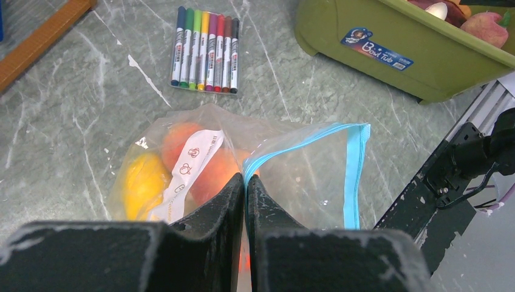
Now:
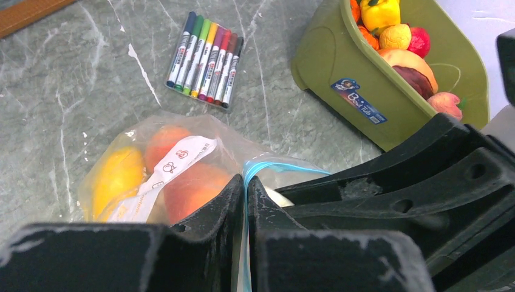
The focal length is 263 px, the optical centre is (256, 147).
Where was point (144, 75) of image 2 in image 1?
[149, 81]
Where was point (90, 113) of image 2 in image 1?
[107, 129]
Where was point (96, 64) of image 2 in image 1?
[102, 82]
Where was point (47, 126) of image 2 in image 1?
[72, 150]
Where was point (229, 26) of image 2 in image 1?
[221, 11]
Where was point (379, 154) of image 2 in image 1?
[414, 103]
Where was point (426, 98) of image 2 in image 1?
[458, 26]
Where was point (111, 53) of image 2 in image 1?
[113, 68]
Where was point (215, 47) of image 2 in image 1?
[212, 35]
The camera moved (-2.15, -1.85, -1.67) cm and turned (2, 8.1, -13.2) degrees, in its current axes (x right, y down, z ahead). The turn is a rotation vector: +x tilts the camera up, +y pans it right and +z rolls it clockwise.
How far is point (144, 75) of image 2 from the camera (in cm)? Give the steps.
Same point in image 1: (149, 81)
Lens distortion: small
With the camera's turn undone = (149, 81) rotated by (-2, -8.1, 13.2) degrees = (123, 58)
Disparity in x = 123 - 144 = -21 px
Pixels from centre = 123 - 256 = -133 px
Depth = (focal length · move right - pixels from centre · move ahead) / disparity = (263 · (-2.15) - (-133) · (-1.67)) / (-21) = (-565.45 - 222.11) / (-21) = -787.56 / (-21) = 37.5 cm
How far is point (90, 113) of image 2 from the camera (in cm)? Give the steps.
Same point in image 1: (107, 129)
Lens distortion: small
With the camera's turn undone = (107, 129) rotated by (-2, -8.1, 13.2) degrees = (62, 96)
Disparity in x = 62 - 90 = -28 px
Pixels from centre = 62 - 256 = -194 px
Depth = (focal length · move right - pixels from centre · move ahead) / disparity = (263 · (-2.15) - (-194) · (-1.67)) / (-28) = (-565.45 - 323.98) / (-28) = -889.43 / (-28) = 31.8 cm
